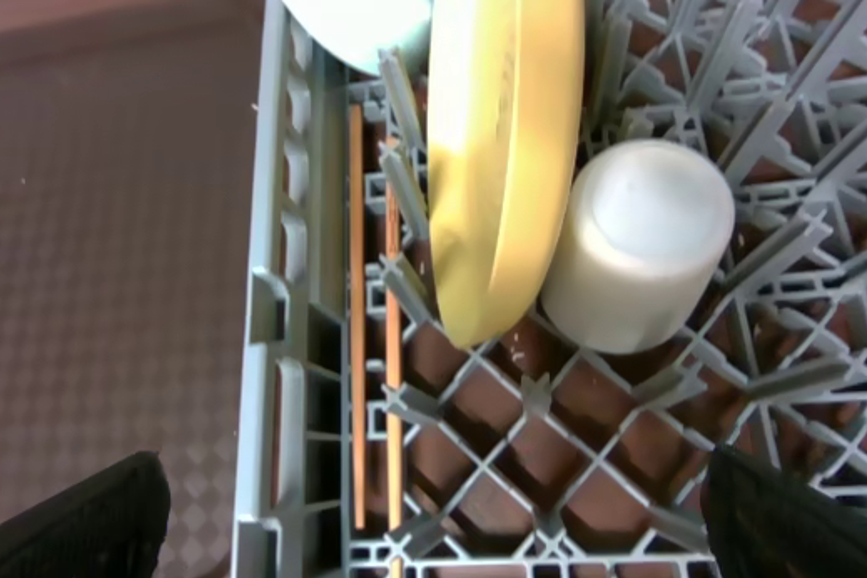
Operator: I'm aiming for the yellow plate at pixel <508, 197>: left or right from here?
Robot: right
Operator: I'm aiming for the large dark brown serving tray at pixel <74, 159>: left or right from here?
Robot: left
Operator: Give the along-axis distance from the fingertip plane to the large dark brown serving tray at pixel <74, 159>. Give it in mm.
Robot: 317
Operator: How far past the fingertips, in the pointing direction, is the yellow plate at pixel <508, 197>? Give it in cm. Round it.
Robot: 6
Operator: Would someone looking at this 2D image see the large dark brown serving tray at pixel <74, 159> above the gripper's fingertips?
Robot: yes
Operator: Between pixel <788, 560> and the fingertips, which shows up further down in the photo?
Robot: pixel <788, 560>
